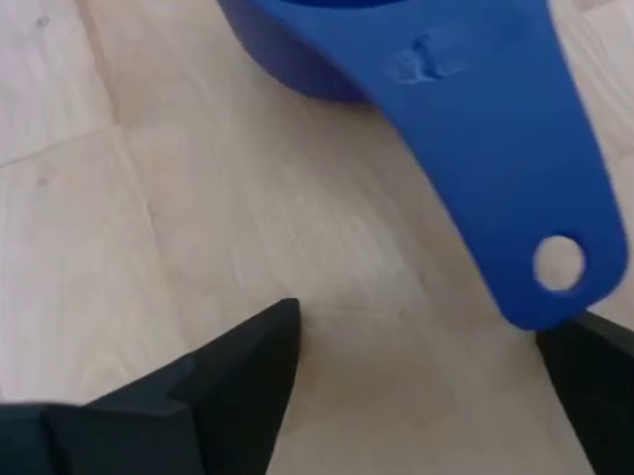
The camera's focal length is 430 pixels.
<question>What's the fingertip-to-target distance if the target is the small navy plastic measuring cup at (456,61)? I need it in mm. Number only.</question>
<answer>63</answer>
